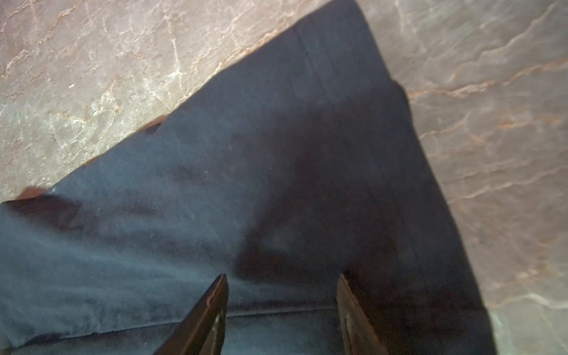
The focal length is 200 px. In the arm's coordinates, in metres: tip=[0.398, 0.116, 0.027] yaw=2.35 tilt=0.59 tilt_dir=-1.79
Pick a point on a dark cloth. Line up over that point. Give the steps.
Dark cloth: pixel (279, 188)
Spot straight below the gripper: (285, 275)
Gap right in the picture ≈ -0.004 m
Gap up in the picture ≈ 0.043 m
Picture right, in the arm's axes = (cos(yaw), sin(yaw)) = (cos(2.35), sin(2.35)) = (-0.703, 0.711)
Picture up, in the arm's axes = (-sin(yaw), cos(yaw)) = (-0.711, -0.703)
Move = gap right × picture right + gap up × picture up = -0.004 × (-0.703, 0.711) + 0.043 × (-0.711, -0.703) = (-0.028, -0.033) m
Goal = tip + move = (0.398, 0.116) + (-0.028, -0.033) = (0.370, 0.083) m
Length of the move = √((-0.028)² + (-0.033)²) = 0.043 m
Lined up before the move (within 0.02 m)? 0.043 ≥ 0.02, so no
